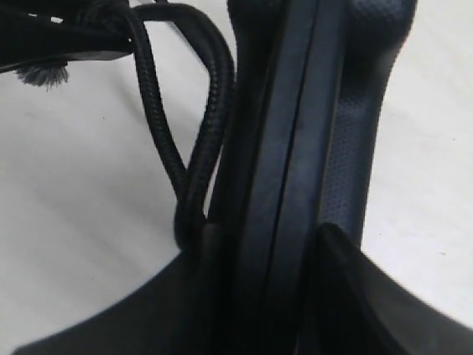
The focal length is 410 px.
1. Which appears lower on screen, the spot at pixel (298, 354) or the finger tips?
the spot at pixel (298, 354)
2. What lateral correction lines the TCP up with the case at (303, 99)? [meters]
0.010 to the right
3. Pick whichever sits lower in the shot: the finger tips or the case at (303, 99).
the finger tips
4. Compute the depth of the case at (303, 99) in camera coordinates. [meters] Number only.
0.106
